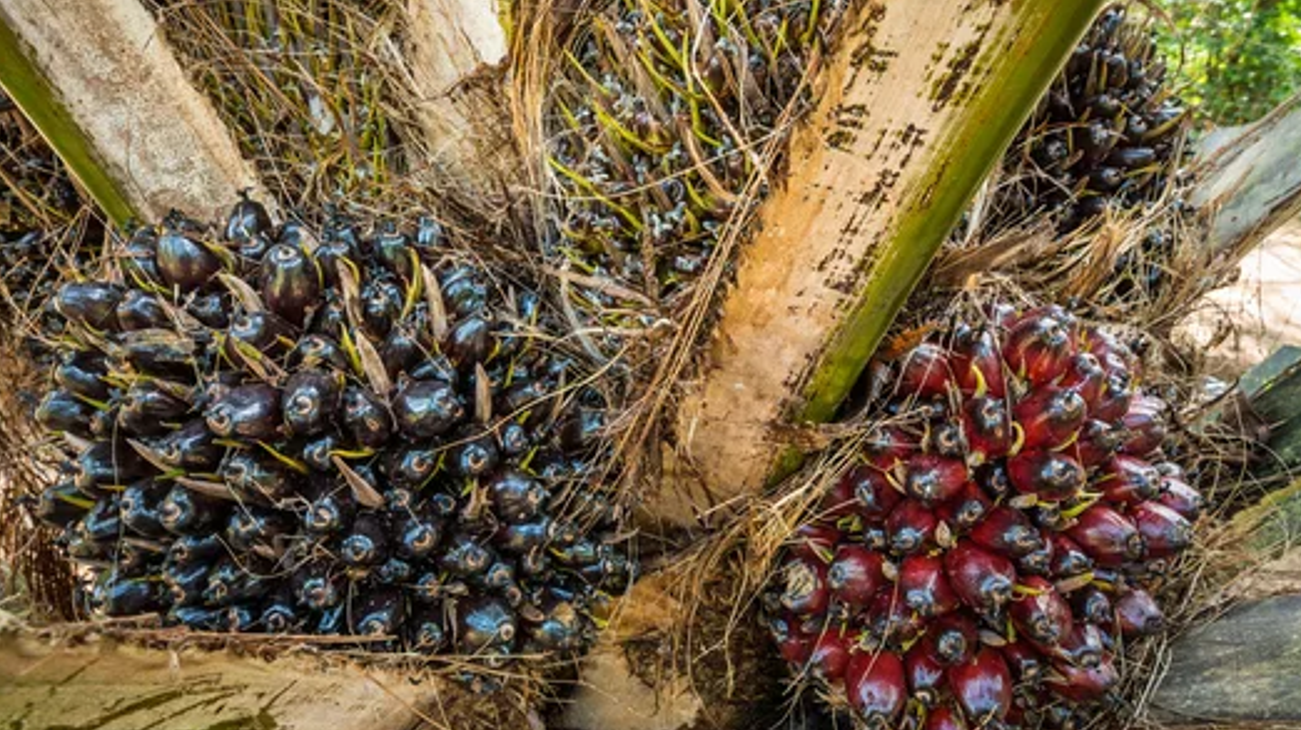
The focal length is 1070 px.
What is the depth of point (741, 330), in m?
0.565
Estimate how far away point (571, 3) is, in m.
0.741
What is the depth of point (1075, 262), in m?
0.696
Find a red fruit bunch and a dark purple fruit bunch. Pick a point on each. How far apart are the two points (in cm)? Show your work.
Red fruit bunch: pixel (985, 536), depth ~ 59.6 cm
Dark purple fruit bunch: pixel (325, 439), depth ~ 57.0 cm
Offset across the image ~ 36.6 cm
Depth offset = 59.6 - 57.0 = 2.6 cm
Distance = sqrt(offset across the image**2 + depth offset**2) = sqrt(36.6**2 + 2.6**2) = 36.7 cm
